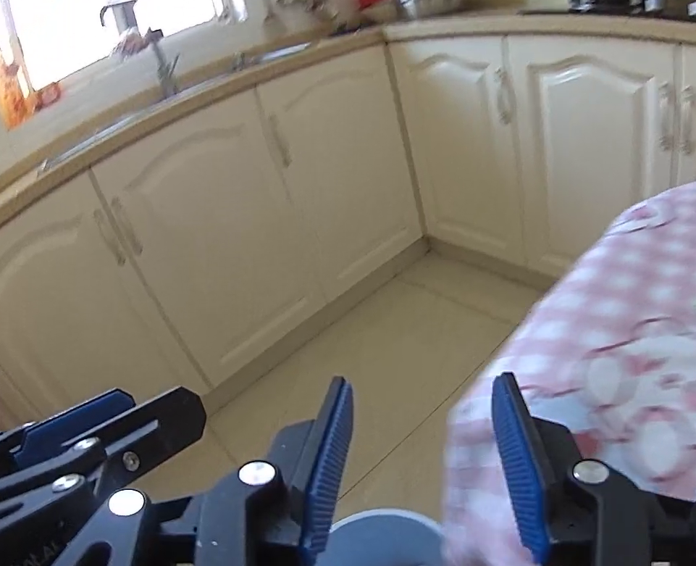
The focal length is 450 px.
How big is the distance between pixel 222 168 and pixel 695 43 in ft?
3.403

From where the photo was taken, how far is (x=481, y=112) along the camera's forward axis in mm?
1046

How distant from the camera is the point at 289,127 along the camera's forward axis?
108.0 centimetres

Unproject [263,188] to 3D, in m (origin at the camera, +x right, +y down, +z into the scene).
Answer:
(-0.217, -0.233, 1.095)

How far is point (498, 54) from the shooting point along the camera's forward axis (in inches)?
35.59

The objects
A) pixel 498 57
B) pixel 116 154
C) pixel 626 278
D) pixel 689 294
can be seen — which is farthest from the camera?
pixel 498 57

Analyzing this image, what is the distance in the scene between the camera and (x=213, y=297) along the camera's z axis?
1.108m

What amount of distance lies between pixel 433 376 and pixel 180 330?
65.7 cm

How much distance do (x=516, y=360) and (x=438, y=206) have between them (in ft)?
4.071

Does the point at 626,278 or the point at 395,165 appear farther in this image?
the point at 395,165

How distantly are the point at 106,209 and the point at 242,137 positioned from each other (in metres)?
0.363

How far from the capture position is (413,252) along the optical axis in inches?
59.83

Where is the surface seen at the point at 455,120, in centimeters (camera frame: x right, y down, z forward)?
(28.1, -44.2, 113.3)

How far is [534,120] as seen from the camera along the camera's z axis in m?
0.933

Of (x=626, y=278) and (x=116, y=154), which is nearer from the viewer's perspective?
(x=626, y=278)

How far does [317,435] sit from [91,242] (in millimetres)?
959

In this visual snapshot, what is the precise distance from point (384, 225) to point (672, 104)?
923mm

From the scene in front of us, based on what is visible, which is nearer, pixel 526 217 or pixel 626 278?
pixel 626 278

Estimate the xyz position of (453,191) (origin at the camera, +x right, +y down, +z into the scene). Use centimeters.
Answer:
(31.4, -27.7, 130.7)

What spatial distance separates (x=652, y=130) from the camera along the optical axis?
707 millimetres

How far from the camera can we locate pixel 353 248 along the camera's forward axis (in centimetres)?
135.6

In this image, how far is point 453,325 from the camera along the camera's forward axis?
124.5cm

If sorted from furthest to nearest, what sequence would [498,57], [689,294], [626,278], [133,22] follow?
1. [133,22]
2. [498,57]
3. [626,278]
4. [689,294]
